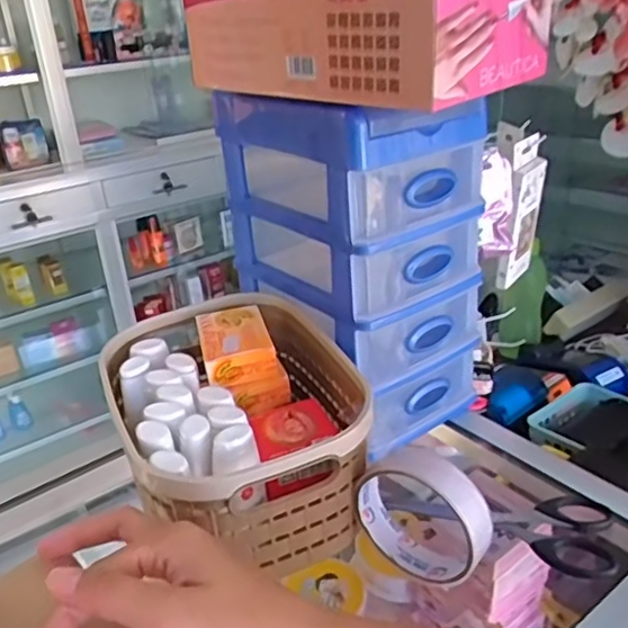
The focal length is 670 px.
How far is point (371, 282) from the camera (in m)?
0.483
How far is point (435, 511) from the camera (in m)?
0.395
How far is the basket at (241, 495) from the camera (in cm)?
47.5
